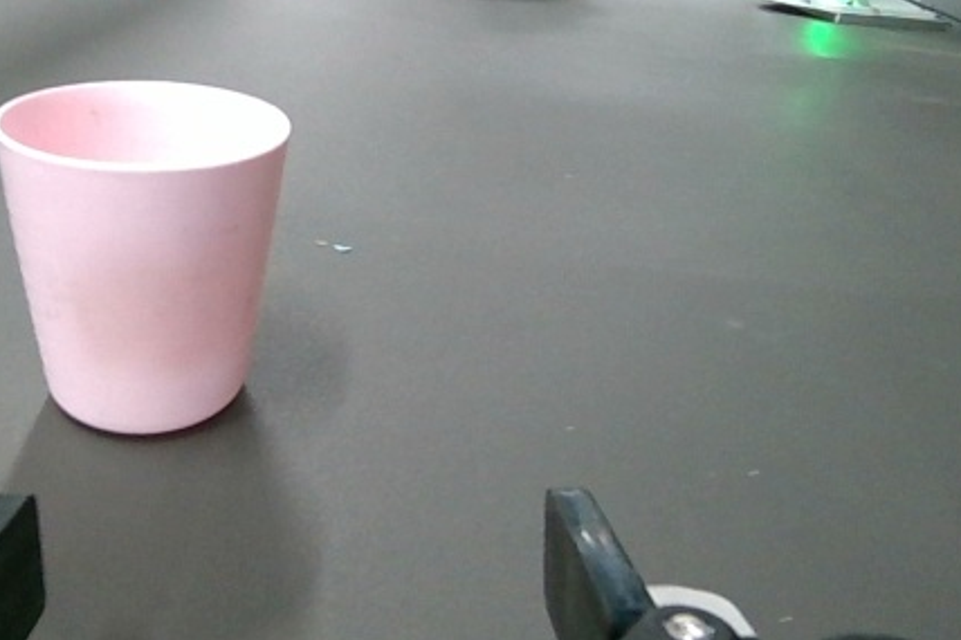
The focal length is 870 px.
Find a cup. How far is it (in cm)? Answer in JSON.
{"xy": [144, 254], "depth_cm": 20.7}
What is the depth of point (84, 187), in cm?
19.8
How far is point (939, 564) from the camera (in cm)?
21.6
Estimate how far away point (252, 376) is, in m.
0.272
